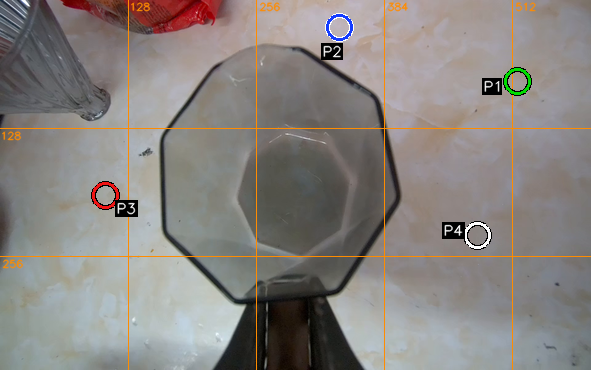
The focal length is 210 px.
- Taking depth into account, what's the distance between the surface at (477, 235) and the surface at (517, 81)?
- About 11.9 centimetres.
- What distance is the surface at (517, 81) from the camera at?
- About 16.2 centimetres.
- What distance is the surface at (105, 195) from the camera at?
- About 18.2 centimetres.
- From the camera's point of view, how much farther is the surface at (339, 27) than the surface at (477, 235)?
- About 4.4 centimetres.
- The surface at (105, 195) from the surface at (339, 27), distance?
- About 25.1 centimetres.
